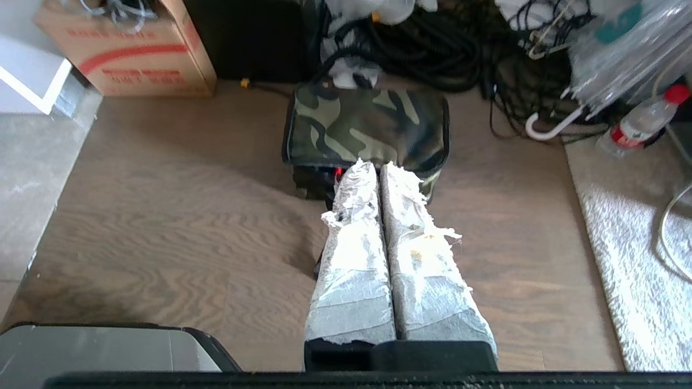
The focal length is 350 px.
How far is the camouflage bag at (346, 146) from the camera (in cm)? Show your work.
Real size ≈ 30.4 cm
Endpoints: (283, 143), (448, 153)
Size in the image = √((448 - 283)² + (153 - 143)²) = 165 px
Depth = focal length · real size / size in the image = 350 · 30.4 / 165 = 64.5 cm
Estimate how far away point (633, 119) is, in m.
0.712
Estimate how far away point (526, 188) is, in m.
0.786
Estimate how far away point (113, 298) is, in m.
0.707
